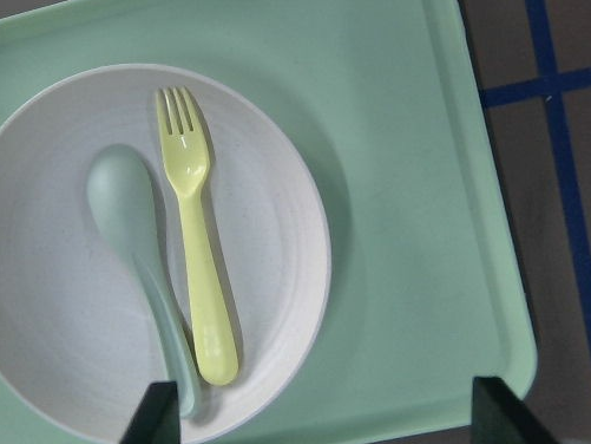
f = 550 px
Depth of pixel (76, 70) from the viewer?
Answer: 30.3 cm from the camera.
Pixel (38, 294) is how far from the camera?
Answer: 30.2 cm, roughly.
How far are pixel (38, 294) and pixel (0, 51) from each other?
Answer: Straight line: 14.0 cm.
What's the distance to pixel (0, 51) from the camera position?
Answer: The depth is 30.4 cm.
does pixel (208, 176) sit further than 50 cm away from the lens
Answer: No
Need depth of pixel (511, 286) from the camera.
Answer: About 29.0 cm.
